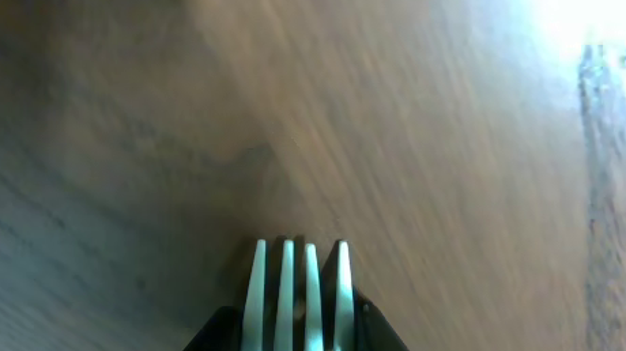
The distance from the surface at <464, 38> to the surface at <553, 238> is 0.041 m.
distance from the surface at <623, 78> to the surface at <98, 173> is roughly 0.084 m
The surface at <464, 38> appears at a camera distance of 0.061 m.
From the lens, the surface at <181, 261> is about 0.087 m away.
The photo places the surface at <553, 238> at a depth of 0.080 m.
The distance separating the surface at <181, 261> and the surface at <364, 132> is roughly 0.045 m.
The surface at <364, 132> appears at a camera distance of 0.070 m.
